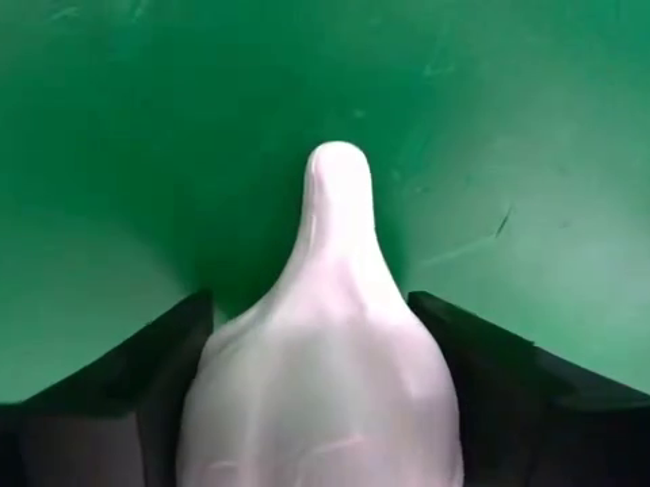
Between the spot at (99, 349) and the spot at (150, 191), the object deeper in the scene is the spot at (99, 349).
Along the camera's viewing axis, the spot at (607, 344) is 14.5 centimetres out.
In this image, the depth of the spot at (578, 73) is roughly 9.5 centimetres.
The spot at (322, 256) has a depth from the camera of 8.3 centimetres.
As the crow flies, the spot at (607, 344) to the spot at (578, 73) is 9.1 centimetres.
